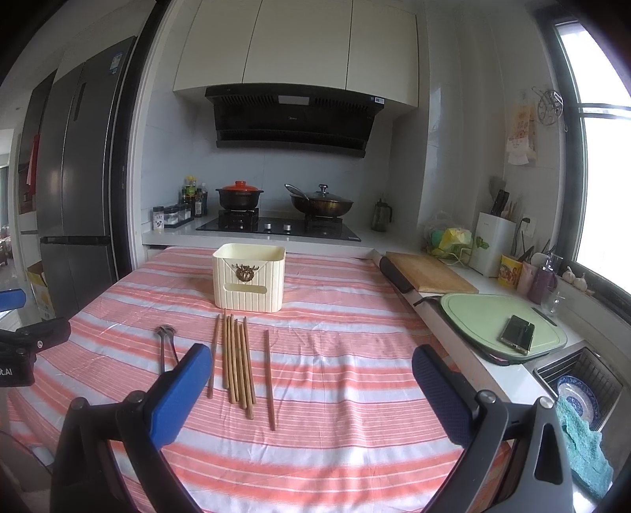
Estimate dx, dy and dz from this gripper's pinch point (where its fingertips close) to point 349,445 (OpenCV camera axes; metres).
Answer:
(0.046, 0.179, 0.116)

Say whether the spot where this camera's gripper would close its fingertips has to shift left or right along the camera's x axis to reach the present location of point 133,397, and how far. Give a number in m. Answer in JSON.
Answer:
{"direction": "left", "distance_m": 0.067}

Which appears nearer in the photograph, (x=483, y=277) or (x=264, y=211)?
(x=483, y=277)

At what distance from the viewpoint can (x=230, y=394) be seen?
1.019 ft

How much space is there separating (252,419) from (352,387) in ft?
0.529

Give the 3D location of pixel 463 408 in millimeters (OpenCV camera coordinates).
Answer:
(54, 48, 64)

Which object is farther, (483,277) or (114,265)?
(114,265)

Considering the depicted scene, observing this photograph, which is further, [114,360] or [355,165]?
[355,165]

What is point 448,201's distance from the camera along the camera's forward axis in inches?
39.00

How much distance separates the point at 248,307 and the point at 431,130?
42.05 inches

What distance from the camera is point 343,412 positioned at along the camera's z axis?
0.302 m

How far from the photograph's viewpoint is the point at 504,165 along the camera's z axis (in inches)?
30.10

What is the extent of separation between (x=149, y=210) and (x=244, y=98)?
72.0cm

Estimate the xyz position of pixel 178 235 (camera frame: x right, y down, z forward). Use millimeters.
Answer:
(-566, -160, 913)

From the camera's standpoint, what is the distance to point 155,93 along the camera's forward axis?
2.279 ft

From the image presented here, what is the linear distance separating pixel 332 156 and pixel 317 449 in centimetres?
146.4

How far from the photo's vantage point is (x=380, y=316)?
57.1 centimetres

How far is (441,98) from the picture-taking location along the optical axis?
0.809m

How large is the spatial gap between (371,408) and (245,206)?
3.524 feet

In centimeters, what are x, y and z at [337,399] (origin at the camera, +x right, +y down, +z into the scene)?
(4.0, 18.9, 32.8)

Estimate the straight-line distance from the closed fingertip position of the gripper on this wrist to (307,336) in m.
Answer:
0.358

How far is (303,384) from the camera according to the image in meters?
0.354

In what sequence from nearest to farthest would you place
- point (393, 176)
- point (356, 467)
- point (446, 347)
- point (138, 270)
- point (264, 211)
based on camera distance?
point (356, 467) → point (446, 347) → point (138, 270) → point (393, 176) → point (264, 211)

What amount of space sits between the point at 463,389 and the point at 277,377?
335 millimetres

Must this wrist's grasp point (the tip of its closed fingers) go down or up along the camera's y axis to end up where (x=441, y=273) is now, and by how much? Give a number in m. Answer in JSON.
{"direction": "up", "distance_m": 0.034}

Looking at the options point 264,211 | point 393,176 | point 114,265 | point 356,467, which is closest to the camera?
point 356,467

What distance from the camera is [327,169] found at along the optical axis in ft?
4.566
